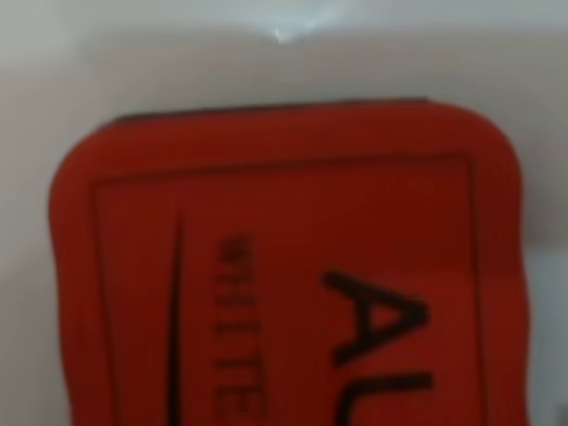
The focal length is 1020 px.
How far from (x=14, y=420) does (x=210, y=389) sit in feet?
0.128

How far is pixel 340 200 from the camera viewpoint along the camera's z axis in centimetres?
13.2

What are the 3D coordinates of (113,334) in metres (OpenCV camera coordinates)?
(-0.022, 0.016, 0.133)

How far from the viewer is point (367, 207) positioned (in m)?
0.132

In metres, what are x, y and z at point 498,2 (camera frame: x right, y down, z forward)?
(0.031, -0.031, 0.152)

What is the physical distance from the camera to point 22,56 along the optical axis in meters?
0.148

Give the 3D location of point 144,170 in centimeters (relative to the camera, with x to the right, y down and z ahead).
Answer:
(-1.8, -0.5, 13.0)

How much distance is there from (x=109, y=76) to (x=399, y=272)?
51 mm

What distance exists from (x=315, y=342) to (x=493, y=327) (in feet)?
0.079

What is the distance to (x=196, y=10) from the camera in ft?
0.490

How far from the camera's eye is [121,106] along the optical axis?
15.0cm

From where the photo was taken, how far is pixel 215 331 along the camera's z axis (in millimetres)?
133

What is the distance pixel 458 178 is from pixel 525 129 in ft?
0.093

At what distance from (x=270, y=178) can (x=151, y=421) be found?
0.036 metres

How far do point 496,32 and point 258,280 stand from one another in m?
0.053

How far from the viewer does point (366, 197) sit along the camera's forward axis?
13.2cm

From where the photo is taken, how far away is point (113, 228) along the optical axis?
0.430ft

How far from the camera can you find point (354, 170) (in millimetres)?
132
